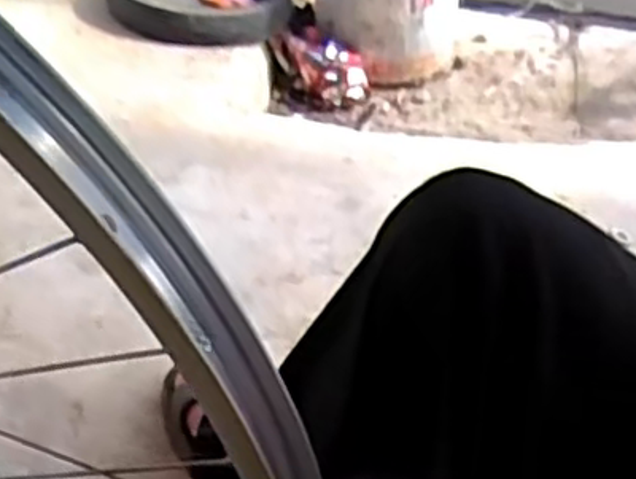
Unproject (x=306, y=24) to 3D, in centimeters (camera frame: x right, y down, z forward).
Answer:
(-2.5, -43.9, 200.2)

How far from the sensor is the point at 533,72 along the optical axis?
2009mm

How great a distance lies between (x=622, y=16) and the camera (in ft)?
7.41

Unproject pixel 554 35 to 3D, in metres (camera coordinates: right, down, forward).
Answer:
(0.509, -0.438, 2.107)

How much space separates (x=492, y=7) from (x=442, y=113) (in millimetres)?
397

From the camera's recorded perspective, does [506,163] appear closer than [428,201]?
No

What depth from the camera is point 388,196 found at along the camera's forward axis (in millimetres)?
1313

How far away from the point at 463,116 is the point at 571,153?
402 millimetres

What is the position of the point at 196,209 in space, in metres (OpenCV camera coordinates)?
(-0.167, -0.041, 1.330)

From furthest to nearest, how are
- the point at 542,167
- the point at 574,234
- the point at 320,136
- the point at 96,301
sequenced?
1. the point at 320,136
2. the point at 542,167
3. the point at 96,301
4. the point at 574,234

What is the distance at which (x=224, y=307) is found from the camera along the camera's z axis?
283mm

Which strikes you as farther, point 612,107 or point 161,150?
point 612,107

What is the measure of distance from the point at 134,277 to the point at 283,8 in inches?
67.78

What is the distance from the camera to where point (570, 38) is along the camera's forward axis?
210.6cm

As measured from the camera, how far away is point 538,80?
1988 millimetres

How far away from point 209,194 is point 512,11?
108.5 centimetres

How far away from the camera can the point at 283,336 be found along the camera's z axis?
3.757 ft

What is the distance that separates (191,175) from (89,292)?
305 mm

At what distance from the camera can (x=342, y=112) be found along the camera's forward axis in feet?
6.15

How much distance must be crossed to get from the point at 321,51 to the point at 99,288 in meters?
0.90

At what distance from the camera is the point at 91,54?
1.68 m

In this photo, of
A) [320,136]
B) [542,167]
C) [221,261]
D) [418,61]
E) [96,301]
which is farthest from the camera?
[418,61]
